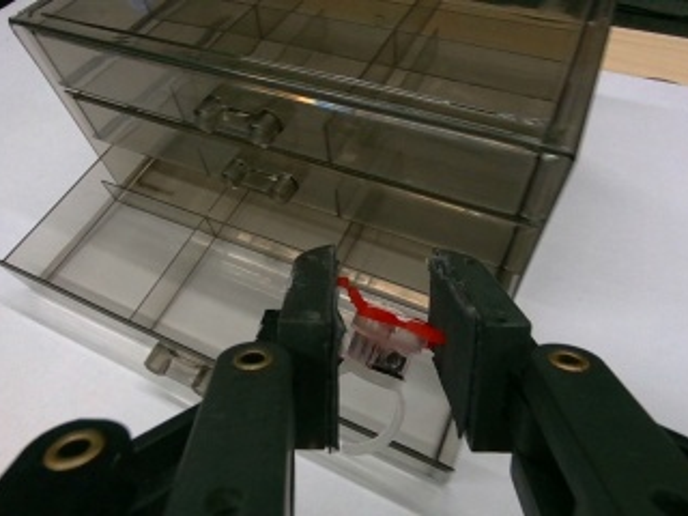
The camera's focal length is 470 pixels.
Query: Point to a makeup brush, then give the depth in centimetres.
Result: This image doesn't seem to have a makeup brush in it.
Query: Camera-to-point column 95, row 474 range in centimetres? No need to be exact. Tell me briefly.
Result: About 5 cm.
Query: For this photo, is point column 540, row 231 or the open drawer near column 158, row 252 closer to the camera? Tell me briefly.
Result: point column 540, row 231
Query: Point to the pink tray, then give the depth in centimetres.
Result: I'd need a view that shows the pink tray, and this one doesn't.
